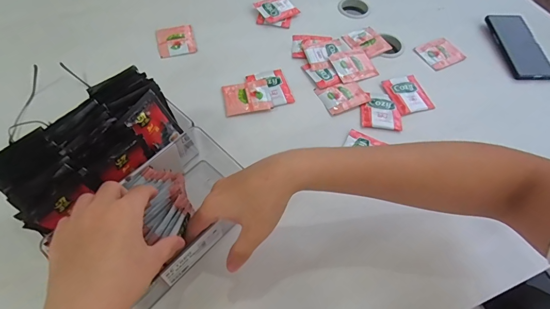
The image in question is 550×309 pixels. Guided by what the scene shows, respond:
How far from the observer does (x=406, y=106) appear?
55.7 centimetres

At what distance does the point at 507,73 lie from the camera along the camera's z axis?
616 mm

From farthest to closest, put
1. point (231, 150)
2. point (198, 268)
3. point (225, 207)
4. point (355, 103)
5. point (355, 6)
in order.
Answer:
point (355, 6)
point (355, 103)
point (231, 150)
point (198, 268)
point (225, 207)

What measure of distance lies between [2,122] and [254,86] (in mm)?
402

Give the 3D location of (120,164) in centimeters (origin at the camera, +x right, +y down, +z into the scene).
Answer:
(-17.6, 1.1, 38.3)

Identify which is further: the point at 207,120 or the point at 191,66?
the point at 191,66

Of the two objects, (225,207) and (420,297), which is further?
(420,297)

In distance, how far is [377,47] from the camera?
0.64 m

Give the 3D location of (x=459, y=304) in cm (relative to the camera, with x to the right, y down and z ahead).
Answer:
(22.1, 18.0, 40.3)

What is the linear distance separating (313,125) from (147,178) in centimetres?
26.2

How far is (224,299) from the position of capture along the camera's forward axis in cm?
39.1

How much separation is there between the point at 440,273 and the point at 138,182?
0.38 meters

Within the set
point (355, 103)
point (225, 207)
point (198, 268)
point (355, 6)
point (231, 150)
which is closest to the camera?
point (225, 207)

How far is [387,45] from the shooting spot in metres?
0.63

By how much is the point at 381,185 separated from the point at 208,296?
9.22 inches

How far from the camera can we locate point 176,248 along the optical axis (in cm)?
33.6

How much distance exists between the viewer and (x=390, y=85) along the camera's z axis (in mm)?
576

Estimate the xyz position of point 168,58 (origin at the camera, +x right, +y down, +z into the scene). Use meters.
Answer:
(-0.188, -0.171, 0.597)

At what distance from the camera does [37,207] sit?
340 millimetres

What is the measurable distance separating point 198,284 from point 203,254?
33 mm

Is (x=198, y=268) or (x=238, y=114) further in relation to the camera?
(x=238, y=114)

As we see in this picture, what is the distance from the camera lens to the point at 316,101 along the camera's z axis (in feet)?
1.83

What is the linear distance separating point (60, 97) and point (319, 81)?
41.9 centimetres
